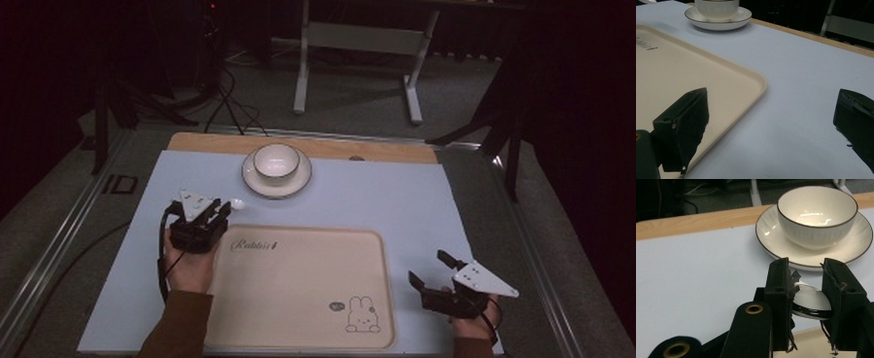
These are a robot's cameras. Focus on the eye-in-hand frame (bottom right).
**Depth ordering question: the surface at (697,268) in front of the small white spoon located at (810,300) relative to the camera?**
no

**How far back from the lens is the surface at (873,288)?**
Roughly 265 millimeters from the viewpoint.

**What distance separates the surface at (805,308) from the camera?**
Somewhere near 88 millimeters.

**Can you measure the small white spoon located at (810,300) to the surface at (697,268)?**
Around 259 millimeters, point to point.

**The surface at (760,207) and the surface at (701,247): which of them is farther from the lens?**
The surface at (760,207) is deeper.

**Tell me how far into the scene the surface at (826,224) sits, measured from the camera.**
Estimated at 331 millimeters.

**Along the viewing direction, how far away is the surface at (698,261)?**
Roughly 339 millimeters from the viewpoint.

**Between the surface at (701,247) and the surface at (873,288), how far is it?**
roughly 270 millimeters

